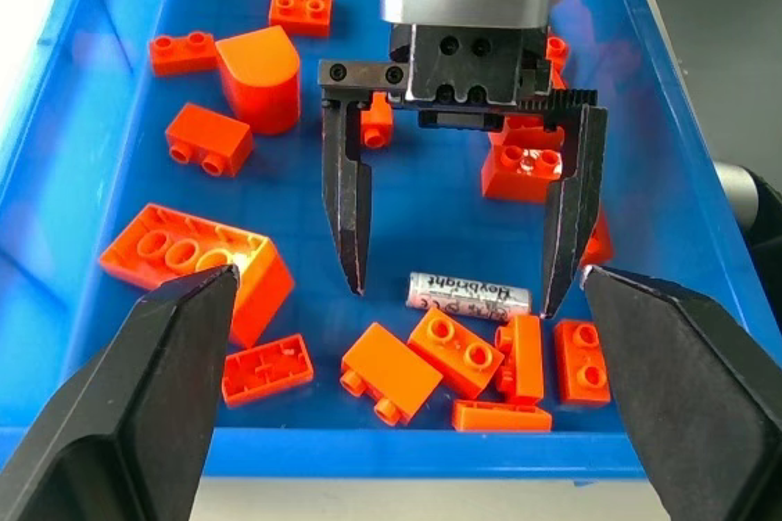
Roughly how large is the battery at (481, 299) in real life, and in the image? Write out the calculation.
True span ≈ 4.3 cm
Edge pixels: (409, 288), (528, 307)
Span in pixels = sqrt((528 - 409)^2 + (307 - 288)^2) = 121 px
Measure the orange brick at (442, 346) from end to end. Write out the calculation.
True span ≈ 2.9 cm
Edge pixels: (417, 328), (490, 380)
Span in pixels = sqrt((490 - 417)^2 + (380 - 328)^2) = 90 px
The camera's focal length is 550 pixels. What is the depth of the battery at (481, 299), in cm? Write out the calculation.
Depth = focal length * true span / span in pixels = 550 * 4.3 / 121 = 19.5 cm
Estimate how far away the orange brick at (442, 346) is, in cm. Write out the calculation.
Depth = focal length * true span / span in pixels = 550 * 2.9 / 90 = 17.7 cm
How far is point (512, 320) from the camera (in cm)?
19.1
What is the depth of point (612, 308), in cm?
9.0
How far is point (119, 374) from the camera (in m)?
0.065
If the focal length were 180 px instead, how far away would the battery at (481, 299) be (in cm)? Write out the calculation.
Depth = focal length * true span / span in pixels = 180 * 4.3 / 121 = 6.4 cm
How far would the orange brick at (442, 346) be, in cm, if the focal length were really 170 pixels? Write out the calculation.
Depth = focal length * true span / span in pixels = 170 * 2.9 / 90 = 5.5 cm
